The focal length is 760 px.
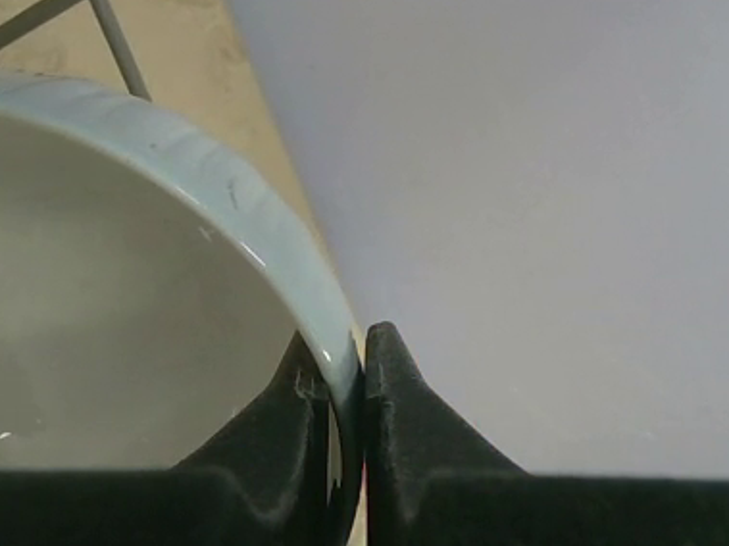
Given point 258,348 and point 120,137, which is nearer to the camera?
point 120,137

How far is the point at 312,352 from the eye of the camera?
4.41 inches

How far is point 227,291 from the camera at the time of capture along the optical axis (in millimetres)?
153

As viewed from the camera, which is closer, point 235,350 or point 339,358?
point 339,358

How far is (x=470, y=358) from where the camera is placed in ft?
1.972

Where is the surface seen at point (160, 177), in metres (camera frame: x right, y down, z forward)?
(-0.028, -0.013, 0.102)

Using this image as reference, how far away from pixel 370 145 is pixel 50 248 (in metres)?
0.436

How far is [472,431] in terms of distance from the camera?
0.092 meters

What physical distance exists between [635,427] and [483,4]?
0.328m

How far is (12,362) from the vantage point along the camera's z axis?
6.46 inches

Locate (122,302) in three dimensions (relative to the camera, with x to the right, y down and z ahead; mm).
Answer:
(-52, 6, 160)

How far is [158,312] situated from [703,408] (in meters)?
0.486

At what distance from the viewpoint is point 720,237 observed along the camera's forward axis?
0.501 meters

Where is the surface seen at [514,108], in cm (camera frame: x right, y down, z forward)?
(10.4, -11.4, 52.4)

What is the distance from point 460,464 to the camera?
8.1cm

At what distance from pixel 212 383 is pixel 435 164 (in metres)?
0.416

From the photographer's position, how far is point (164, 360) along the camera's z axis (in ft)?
0.545

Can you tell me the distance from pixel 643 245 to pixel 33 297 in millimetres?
449

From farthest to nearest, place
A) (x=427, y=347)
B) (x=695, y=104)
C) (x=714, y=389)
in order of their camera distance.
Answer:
(x=427, y=347)
(x=714, y=389)
(x=695, y=104)

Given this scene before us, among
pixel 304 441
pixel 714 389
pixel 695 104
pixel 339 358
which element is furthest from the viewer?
pixel 714 389

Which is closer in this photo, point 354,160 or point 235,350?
point 235,350

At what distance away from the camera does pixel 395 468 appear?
7.8 centimetres

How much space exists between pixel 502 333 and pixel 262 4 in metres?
0.311
